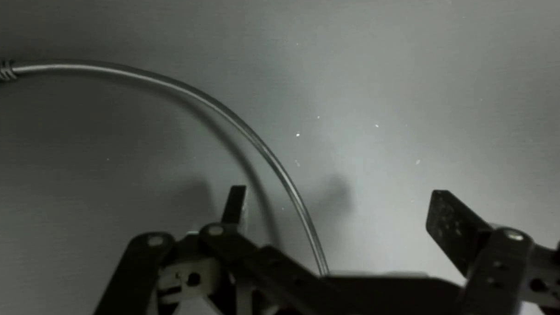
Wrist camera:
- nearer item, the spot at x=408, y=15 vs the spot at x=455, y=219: the spot at x=455, y=219
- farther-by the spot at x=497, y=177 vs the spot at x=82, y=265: 5.1 centimeters
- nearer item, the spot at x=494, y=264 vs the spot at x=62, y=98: the spot at x=494, y=264
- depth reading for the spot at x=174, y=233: 18.7 centimeters
